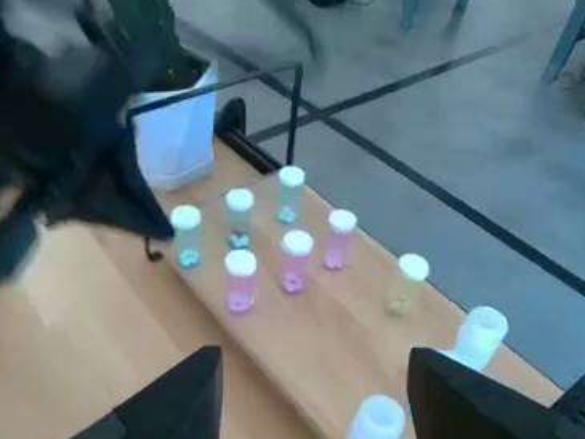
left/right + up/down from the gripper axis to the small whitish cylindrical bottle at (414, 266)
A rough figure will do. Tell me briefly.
It's 5 inches right and 4 inches down.
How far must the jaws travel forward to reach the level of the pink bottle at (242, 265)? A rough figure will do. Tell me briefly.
13 inches or so.
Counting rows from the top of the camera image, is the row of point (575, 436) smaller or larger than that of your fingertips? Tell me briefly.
The row number is larger for point (575, 436).
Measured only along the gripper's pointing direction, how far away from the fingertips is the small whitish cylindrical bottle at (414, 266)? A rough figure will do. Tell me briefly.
Close to 13 inches.
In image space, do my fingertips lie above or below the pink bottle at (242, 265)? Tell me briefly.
The fingertips appear below the pink bottle at (242, 265) in the picture.
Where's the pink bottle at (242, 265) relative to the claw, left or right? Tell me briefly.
I'd say left.
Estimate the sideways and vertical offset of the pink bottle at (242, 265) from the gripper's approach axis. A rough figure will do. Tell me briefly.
Go 1 inch left and 4 inches down.
